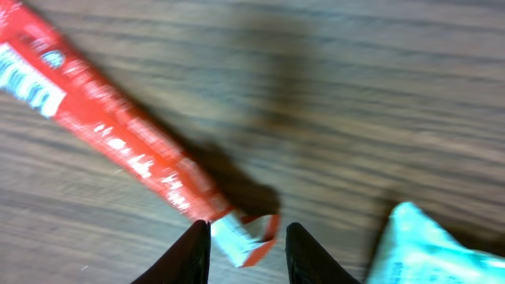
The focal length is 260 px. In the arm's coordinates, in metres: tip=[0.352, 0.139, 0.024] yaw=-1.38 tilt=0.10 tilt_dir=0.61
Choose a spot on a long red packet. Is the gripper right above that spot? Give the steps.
Long red packet: at (50, 78)
Going straight down, the gripper lands at: (253, 191)
Gap right in the picture ≈ -0.081 m
Gap up in the picture ≈ 0.054 m
Picture right, in the arm's axes = (cos(yaw), sin(yaw)) = (cos(-1.38), sin(-1.38)) = (0.190, -0.982)
Picture up, in the arm's axes = (-sin(yaw), cos(yaw)) = (0.982, 0.190)
Move = gap right × picture right + gap up × picture up = -0.081 × (0.190, -0.982) + 0.054 × (0.982, 0.190) = (0.038, 0.090) m
New position = tip + move = (0.352, 0.139) + (0.038, 0.090) = (0.390, 0.229) m
Length of the move = √(0.038² + 0.090²) = 0.098 m
Lined up (within 0.02 m)? 0.098 ≥ 0.02, so no
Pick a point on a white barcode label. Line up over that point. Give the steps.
White barcode label: at (24, 81)
Going straight down, the gripper lands at: (253, 191)
Gap right in the picture ≈ -0.093 m
Gap up in the picture ≈ 0.053 m
Picture right, in the arm's axes = (cos(yaw), sin(yaw)) = (cos(-1.38), sin(-1.38)) = (0.190, -0.982)
Picture up, in the arm's axes = (-sin(yaw), cos(yaw)) = (0.982, 0.190)
Move = gap right × picture right + gap up × picture up = -0.093 × (0.190, -0.982) + 0.053 × (0.982, 0.190) = (0.034, 0.101) m
New position = tip + move = (0.352, 0.139) + (0.034, 0.101) = (0.386, 0.240) m
Length of the move = √(0.034² + 0.101²) = 0.107 m
Lined up before moving (within 0.02 m)? 0.107 ≥ 0.02, so no
